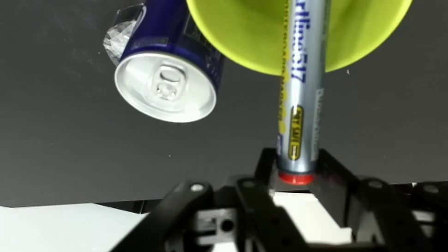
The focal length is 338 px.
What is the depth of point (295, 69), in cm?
13.5
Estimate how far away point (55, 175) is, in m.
0.566
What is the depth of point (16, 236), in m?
0.929
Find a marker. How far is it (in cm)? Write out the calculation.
Pixel: (303, 83)
Opposite edges: (282, 72), (324, 75)
Apparent size = √((324 − 282)² + (75 − 72)²) = 42 px
True size ≈ 1.7 cm
Depth = focal length × true size ÷ apparent size = 338 × 1.7 ÷ 42 = 13.7 cm
